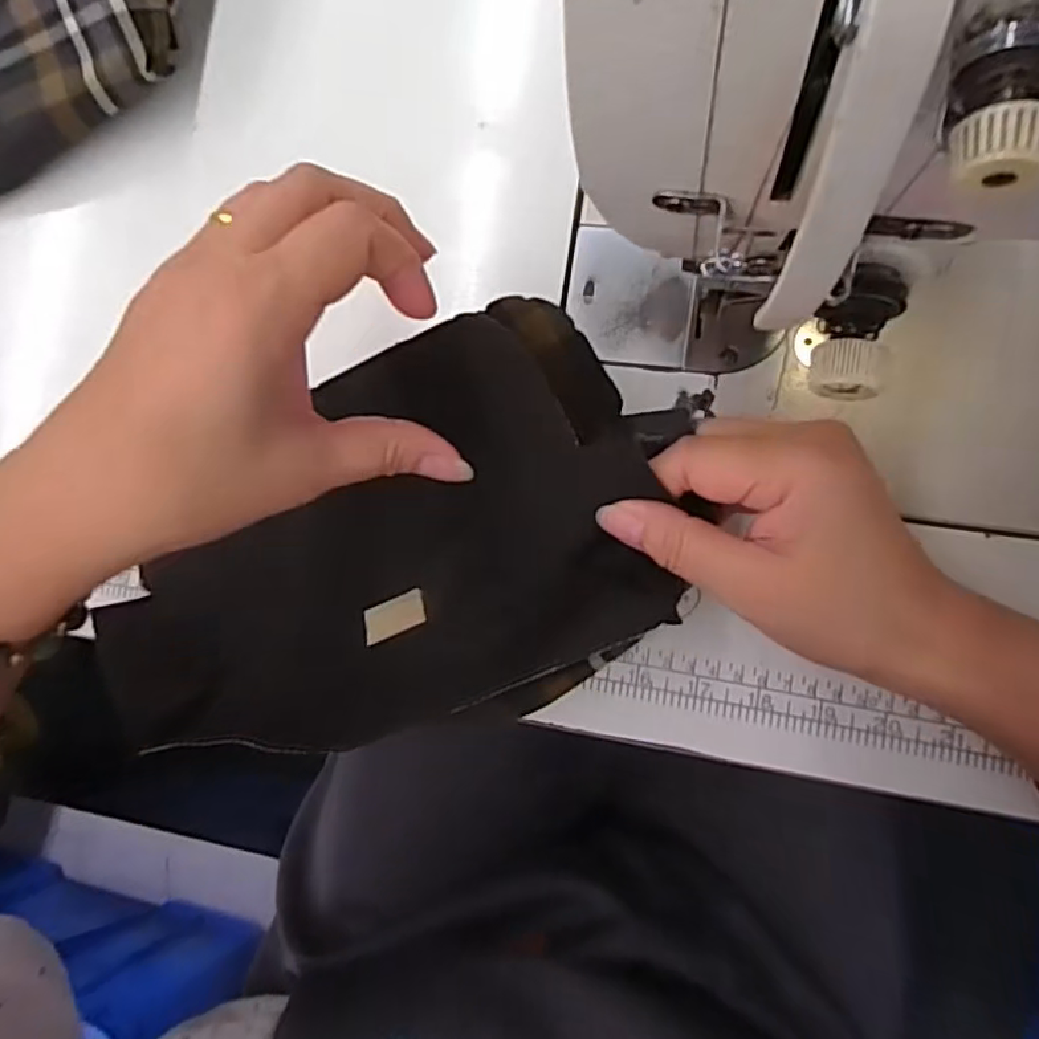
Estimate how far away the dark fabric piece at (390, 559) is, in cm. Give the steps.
Endpoints: (114, 706), (689, 419)
Real size ≈ 27.3 cm
Apparent size = √((689 - 114)² + (706 - 419)²) = 643 px
Focal length ≈ 740 px
Distance = focal length × real size / apparent size = 740 × 27.3 / 643 = 31.4 cm
